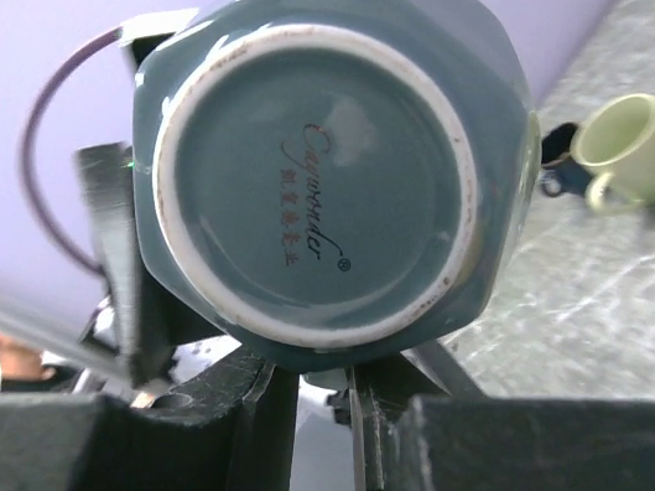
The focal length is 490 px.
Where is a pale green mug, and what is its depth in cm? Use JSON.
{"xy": [620, 161], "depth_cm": 47.3}
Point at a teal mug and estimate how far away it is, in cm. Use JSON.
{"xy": [337, 129], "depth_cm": 7.0}
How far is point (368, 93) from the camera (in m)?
0.069
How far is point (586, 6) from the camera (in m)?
0.796
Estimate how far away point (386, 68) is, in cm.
6.7
